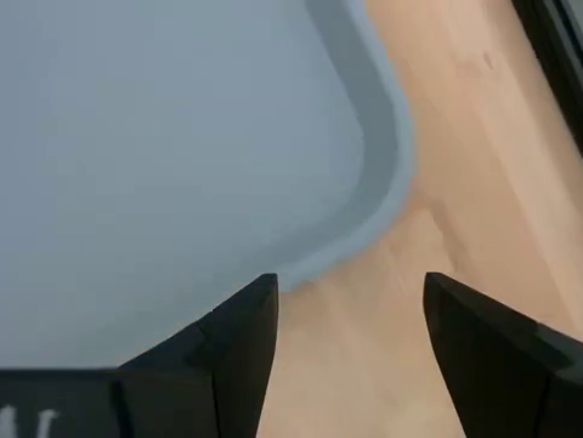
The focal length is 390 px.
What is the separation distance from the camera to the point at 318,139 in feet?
0.697

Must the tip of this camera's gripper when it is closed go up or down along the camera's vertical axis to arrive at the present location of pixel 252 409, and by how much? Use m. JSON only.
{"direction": "down", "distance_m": 0.020}

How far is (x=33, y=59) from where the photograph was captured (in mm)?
187

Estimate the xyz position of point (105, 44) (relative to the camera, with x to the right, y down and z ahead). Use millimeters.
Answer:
(-90, -85, 195)

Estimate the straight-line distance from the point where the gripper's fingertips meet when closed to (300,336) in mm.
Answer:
101

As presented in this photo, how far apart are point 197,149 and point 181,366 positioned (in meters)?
0.154

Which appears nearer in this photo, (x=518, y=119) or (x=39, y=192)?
(x=39, y=192)

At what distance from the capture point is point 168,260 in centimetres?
19.0

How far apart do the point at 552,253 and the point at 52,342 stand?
0.907ft

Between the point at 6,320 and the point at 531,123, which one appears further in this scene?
the point at 531,123

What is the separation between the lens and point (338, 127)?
0.707 ft

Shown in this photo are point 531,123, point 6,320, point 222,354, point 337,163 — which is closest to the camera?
point 222,354

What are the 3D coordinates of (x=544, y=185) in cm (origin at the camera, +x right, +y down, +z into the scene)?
(16.1, -2.1, 24.1)

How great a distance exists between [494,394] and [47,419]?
69 millimetres

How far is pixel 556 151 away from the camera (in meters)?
0.246

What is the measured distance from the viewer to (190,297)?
190 mm

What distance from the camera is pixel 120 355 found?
18.1cm

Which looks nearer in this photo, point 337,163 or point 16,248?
point 16,248

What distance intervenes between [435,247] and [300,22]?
0.147m

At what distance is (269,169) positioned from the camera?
0.205 metres

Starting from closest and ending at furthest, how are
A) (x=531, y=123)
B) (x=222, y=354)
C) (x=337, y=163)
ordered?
(x=222, y=354) → (x=337, y=163) → (x=531, y=123)

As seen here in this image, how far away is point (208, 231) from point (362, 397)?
4.60 inches

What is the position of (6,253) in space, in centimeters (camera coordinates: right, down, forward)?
(-12.5, 1.5, 17.7)

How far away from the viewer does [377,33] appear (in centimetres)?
22.8

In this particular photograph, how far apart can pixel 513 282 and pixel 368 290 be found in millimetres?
94

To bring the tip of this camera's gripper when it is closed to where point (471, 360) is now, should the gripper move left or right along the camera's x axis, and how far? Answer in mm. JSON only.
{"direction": "right", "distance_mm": 20}

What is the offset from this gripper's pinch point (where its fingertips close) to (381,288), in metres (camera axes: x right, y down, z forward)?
(0.033, 0.019, 0.103)
